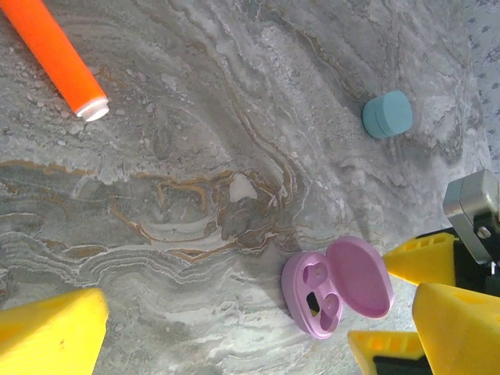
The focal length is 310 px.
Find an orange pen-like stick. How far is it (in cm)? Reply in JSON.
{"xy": [58, 55], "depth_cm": 12.7}
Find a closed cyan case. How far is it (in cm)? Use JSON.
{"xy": [387, 114], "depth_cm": 27.9}
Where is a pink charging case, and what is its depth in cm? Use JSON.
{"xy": [335, 286], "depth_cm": 21.5}
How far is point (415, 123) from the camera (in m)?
0.37
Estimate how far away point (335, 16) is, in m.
0.29
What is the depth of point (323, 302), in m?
0.21
